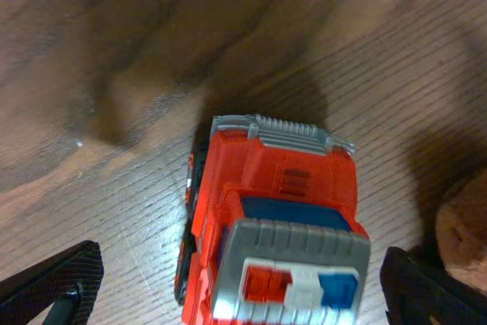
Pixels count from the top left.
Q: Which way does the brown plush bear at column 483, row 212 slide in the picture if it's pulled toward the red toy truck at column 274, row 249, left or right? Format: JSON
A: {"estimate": "left"}
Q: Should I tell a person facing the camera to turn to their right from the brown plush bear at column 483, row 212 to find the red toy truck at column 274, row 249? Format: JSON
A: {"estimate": "yes"}
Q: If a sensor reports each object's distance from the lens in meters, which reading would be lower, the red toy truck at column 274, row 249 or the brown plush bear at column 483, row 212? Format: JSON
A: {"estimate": "the red toy truck"}
